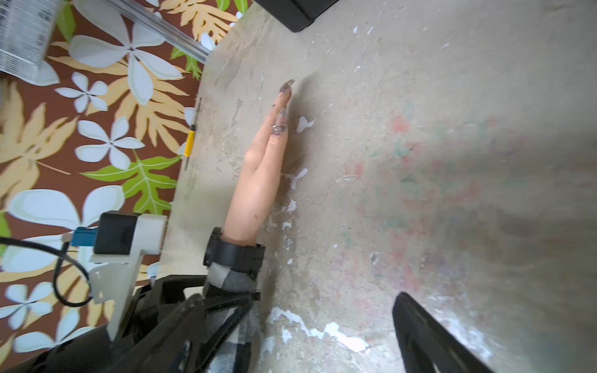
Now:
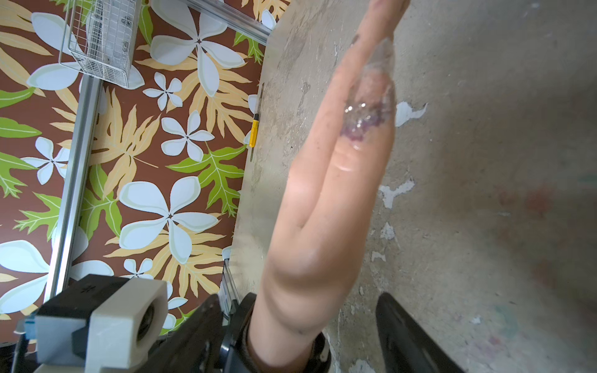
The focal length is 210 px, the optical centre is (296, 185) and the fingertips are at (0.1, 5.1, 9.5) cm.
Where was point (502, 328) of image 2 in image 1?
[345, 244]
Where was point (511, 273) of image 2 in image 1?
[348, 211]
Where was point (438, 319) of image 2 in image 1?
[318, 253]
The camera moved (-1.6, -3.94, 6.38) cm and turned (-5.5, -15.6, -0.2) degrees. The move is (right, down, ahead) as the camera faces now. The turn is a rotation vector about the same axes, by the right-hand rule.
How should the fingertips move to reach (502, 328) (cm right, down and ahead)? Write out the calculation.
Match in image 1: (345, 244)
Lens distortion: small
With the camera's turn undone = (345, 244) rotated by (5.5, 15.6, 0.2) degrees = (409, 228)
Disparity in y = 228 − 328 = -100 px
Pixels from centre = 228 − 185 = 43 px
Depth = (focal length × move down − pixels from centre × move ahead) ÷ disparity = (210 × (-3.94) − 43 × 6.38) ÷ (-100) = (-827.4 − 274.34) ÷ (-100) = -1101.74 ÷ (-100) = 11.0 cm
Right of the camera ≈ 10.8 cm
Down from the camera ≈ 7.0 cm
Offset = (right, down, depth) − fingertips = (10.8, 7.0, 11.0) − (0.1, 5.1, 9.5) = (10.7, 1.9, 1.5) cm
Is that point where the fingertips would close? no
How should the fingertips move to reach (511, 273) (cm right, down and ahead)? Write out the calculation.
Match in image 1: (348, 211)
Lens distortion: small
With the camera's turn undone = (348, 211) rotated by (5.5, 15.6, 0.2) degrees = (414, 193)
Disparity in x = 414 − 511 = -97 px
Pixels from centre = 414 − 296 = 118 px
Depth = (focal length × move right − pixels from centre × move ahead) ÷ disparity = (210 × (-1.6) − 118 × 6.38) ÷ (-97) = (-336 − 752.84) ÷ (-97) = -1088.84 ÷ (-97) = 11.2 cm
Right of the camera ≈ 11.5 cm
Down from the camera ≈ 4.4 cm
Offset = (right, down, depth) − fingertips = (11.5, 4.4, 11.2) − (0.1, 5.1, 9.5) = (11.4, -0.7, 1.7) cm
Is that point where the fingertips would close? no
